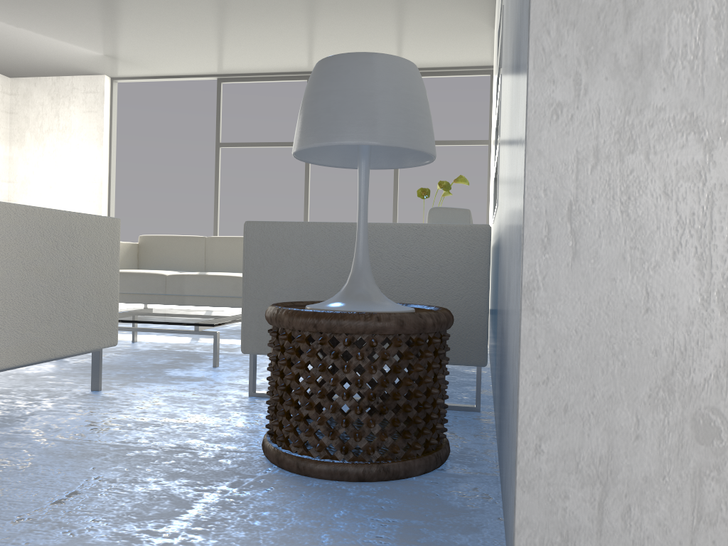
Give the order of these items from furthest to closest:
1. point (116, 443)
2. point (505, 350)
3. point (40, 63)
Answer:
point (40, 63) → point (116, 443) → point (505, 350)

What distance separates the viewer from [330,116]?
54.3 inches

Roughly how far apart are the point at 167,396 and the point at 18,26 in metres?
4.98

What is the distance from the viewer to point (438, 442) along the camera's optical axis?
1.44m

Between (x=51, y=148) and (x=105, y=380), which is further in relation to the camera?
(x=51, y=148)

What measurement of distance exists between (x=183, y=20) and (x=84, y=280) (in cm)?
408

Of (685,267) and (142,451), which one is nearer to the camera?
(685,267)

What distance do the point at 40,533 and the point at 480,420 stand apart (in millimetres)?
1223

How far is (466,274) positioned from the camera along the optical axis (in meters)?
1.94

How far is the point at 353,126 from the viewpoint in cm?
136

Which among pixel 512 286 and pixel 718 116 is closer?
pixel 718 116

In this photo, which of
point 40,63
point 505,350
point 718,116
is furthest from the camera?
point 40,63

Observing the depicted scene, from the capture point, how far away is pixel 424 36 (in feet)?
18.3

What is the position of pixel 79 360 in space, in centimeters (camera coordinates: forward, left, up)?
(279, 126, -39)

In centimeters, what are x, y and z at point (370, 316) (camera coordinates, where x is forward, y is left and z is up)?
(131, -1, -9)

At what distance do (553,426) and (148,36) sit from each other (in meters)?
5.90

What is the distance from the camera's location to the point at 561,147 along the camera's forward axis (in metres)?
0.83

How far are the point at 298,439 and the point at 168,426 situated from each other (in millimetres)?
535

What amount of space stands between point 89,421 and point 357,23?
4.43 m

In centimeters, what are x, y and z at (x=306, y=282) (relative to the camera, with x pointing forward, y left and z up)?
(204, 19, -3)

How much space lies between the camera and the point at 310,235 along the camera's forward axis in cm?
203

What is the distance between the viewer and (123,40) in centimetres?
587

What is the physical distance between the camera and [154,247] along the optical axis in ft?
16.3
